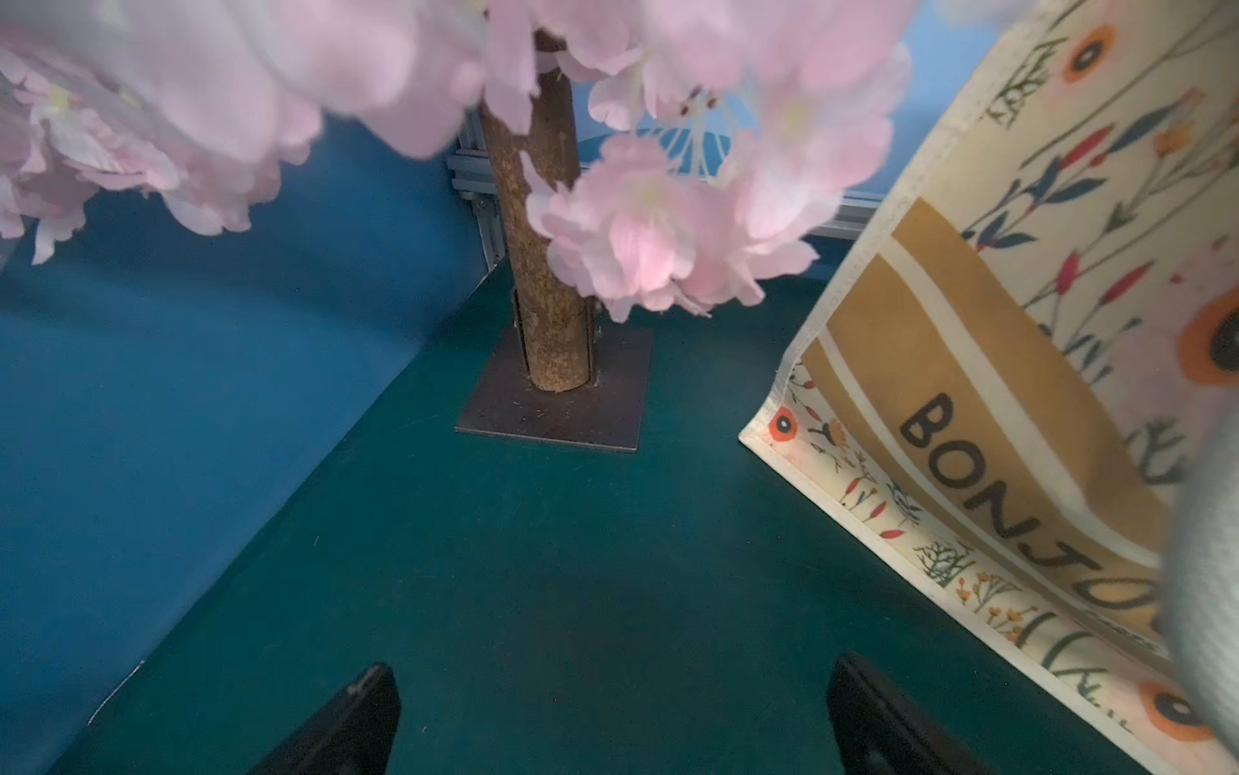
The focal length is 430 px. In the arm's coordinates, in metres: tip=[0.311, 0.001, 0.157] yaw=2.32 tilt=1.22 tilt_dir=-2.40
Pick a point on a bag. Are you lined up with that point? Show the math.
Bag: pixel (972, 349)
Where the gripper would land if lowered vertically: (608, 749)
Gap right in the picture ≈ 0.141 m
Gap up in the picture ≈ 0.103 m
Picture right, in the arm's axes = (cos(yaw), sin(yaw)) = (cos(2.32), sin(2.32)) = (-0.681, 0.732)
Picture up, in the arm's axes = (-sin(yaw), cos(yaw)) = (-0.732, -0.681)
Move = gap right × picture right + gap up × picture up = 0.141 × (-0.681, 0.732) + 0.103 × (-0.732, -0.681) = (-0.171, 0.033) m
Goal = tip + move = (0.311, 0.001) + (-0.171, 0.033) = (0.140, 0.034) m
Distance to move = √((-0.171)² + 0.033²) = 0.174 m
Lined up (within 0.02 m)? 0.174 ≥ 0.02, so no
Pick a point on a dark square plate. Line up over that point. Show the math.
Dark square plate: pixel (557, 415)
Where the gripper would land if lowered vertically: (608, 749)
Gap right in the picture ≈ -0.041 m
Gap up in the picture ≈ 0.190 m
Picture right, in the arm's axes = (cos(yaw), sin(yaw)) = (cos(2.32), sin(2.32)) = (-0.681, 0.732)
Picture up, in the arm's axes = (-sin(yaw), cos(yaw)) = (-0.732, -0.681)
Move = gap right × picture right + gap up × picture up = -0.041 × (-0.681, 0.732) + 0.190 × (-0.732, -0.681) = (-0.111, -0.159) m
Goal = tip + move = (0.311, 0.001) + (-0.111, -0.159) = (0.200, -0.158) m
Distance to move = √((-0.111)² + (-0.159)²) = 0.194 m
Already lined up (within 0.02 m)? 0.194 ≥ 0.02, so no
